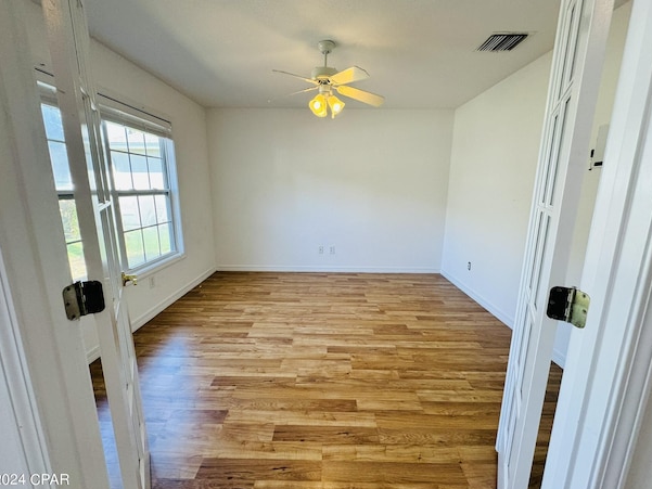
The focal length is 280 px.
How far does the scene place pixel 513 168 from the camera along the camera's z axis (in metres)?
2.71

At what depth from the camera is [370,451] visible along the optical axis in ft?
4.72

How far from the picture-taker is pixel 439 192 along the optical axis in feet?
13.8

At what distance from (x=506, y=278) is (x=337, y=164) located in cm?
267

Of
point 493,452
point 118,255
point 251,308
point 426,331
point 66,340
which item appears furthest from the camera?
point 251,308

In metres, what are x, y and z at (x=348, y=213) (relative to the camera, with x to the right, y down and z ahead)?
(0.36, -0.50, 4.33)

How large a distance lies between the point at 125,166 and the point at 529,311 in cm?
333

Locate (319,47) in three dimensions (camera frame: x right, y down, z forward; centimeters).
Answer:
(-5, -156, 216)

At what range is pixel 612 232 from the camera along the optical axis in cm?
54

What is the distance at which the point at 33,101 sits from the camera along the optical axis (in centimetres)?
56

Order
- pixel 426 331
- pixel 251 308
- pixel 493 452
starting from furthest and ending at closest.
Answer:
pixel 251 308 > pixel 426 331 > pixel 493 452

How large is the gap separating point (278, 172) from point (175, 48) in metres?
2.11

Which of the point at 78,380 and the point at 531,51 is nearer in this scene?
the point at 78,380

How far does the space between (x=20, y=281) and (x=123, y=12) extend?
2.14 metres

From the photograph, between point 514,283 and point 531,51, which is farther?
point 514,283

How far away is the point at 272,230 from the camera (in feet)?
14.5

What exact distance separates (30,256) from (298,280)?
3.59m

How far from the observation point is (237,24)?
1910mm

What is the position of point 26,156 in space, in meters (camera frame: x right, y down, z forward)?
(-0.59, -0.17, 0.54)

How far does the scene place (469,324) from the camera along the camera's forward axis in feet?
9.23

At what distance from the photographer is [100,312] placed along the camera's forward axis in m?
0.74

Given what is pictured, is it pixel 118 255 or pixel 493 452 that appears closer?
pixel 118 255

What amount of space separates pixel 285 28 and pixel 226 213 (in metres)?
2.93
